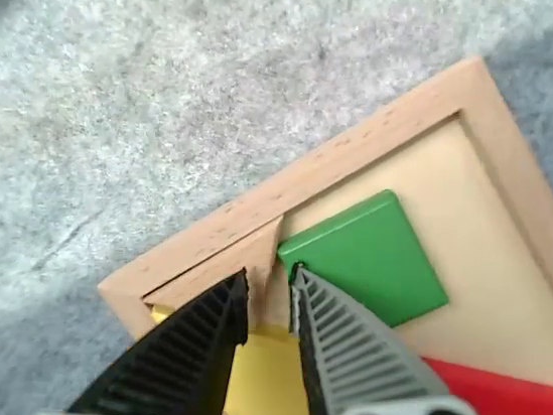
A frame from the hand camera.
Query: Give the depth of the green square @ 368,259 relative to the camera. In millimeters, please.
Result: 123 mm
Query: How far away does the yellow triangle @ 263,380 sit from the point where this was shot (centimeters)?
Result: 13.4 cm
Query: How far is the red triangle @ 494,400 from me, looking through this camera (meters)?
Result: 0.133 m
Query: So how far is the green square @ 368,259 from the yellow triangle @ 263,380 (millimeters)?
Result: 48 mm
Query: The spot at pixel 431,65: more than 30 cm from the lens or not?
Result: No
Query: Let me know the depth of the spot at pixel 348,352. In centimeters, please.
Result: 9.2 cm
